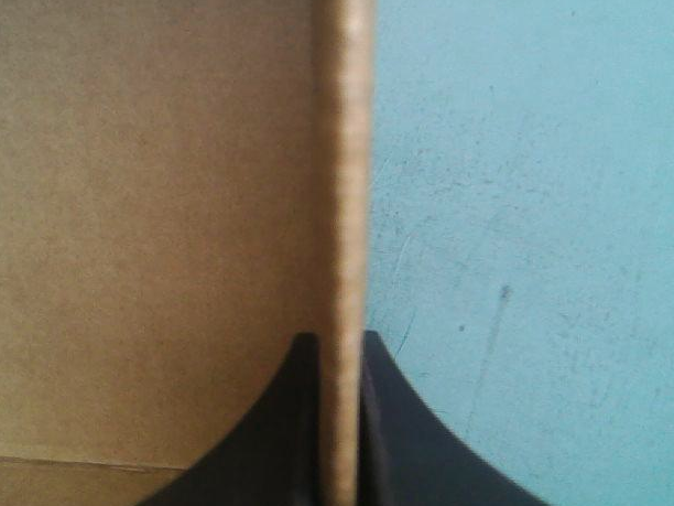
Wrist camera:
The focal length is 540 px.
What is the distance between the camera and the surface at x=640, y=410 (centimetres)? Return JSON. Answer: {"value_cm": 35.2}
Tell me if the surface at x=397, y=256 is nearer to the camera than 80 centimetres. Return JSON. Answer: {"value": true}
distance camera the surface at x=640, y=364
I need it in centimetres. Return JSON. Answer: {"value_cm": 35.7}
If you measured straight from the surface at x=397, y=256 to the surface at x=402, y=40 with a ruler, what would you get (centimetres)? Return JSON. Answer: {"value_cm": 15.7}
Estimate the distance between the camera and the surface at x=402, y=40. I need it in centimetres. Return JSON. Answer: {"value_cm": 38.7}
